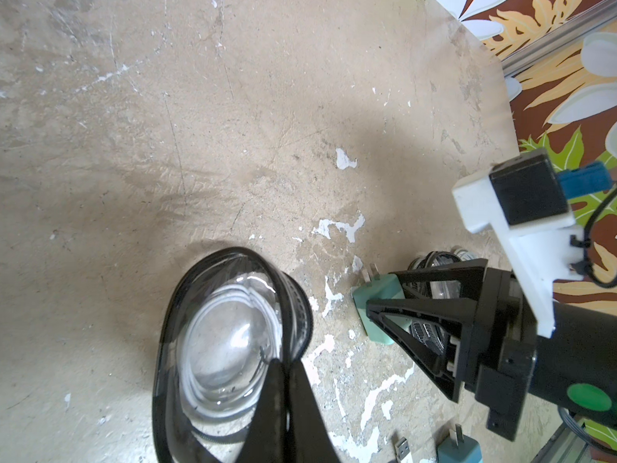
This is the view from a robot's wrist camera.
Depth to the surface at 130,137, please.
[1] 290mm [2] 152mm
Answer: [2] 152mm
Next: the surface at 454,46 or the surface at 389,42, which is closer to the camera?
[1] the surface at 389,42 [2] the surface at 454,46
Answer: [1] the surface at 389,42
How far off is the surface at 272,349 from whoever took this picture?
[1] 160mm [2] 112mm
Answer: [1] 160mm
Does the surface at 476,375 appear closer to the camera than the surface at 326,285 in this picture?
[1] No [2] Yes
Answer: [2] Yes
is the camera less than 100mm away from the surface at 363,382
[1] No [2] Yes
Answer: [1] No
